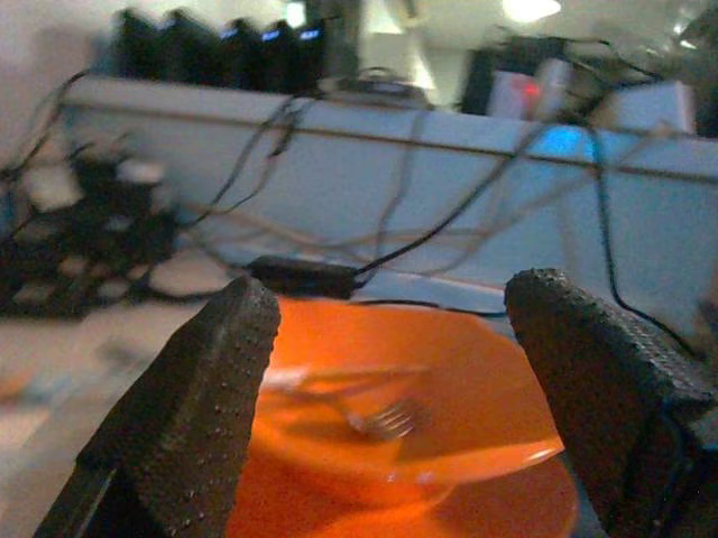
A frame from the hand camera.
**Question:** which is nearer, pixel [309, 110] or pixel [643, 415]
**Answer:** pixel [643, 415]

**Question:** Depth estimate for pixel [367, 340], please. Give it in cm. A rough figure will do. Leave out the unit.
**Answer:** 32

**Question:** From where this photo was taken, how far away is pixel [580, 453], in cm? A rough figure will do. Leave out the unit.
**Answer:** 8

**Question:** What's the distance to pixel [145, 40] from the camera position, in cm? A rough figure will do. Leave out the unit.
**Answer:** 67

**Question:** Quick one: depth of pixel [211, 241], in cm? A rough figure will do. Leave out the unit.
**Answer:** 63

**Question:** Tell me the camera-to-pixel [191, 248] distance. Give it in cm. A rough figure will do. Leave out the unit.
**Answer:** 62

